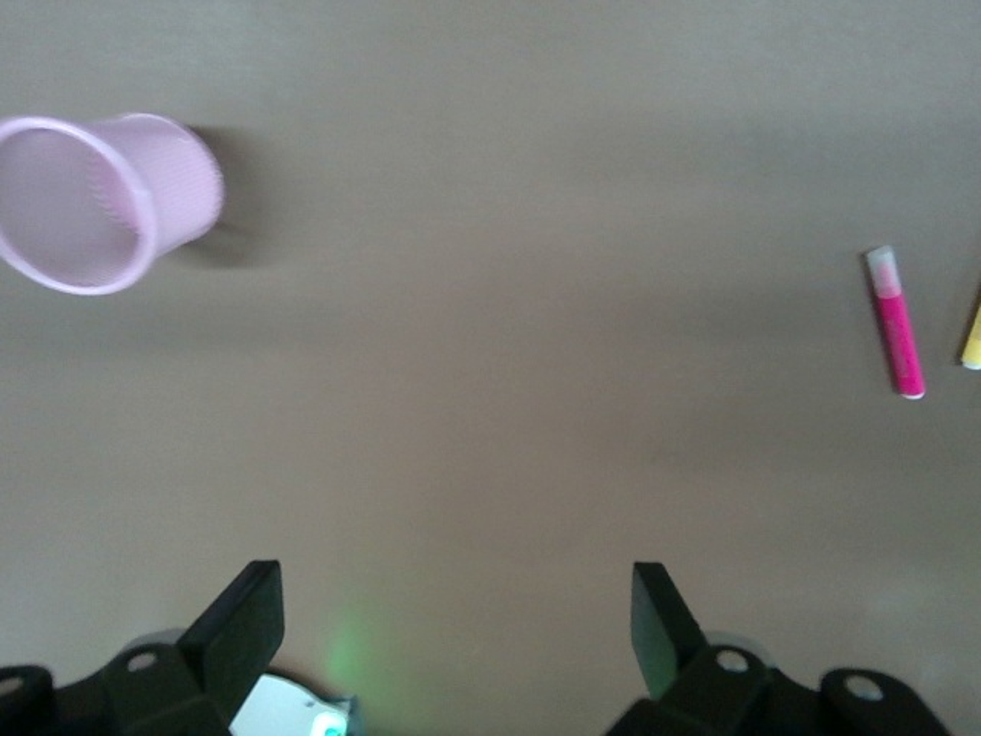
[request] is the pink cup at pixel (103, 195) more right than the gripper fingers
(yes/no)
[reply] no
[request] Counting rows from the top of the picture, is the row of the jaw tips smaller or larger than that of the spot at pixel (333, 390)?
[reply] larger
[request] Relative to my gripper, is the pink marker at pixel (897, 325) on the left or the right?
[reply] right
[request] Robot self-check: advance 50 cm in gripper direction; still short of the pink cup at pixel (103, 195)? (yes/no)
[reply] no
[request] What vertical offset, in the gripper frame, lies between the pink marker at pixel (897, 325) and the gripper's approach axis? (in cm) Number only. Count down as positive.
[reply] -7.4
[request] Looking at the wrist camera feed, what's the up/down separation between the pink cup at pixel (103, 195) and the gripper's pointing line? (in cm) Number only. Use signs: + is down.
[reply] -15.8
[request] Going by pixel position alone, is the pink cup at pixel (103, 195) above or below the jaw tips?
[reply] above
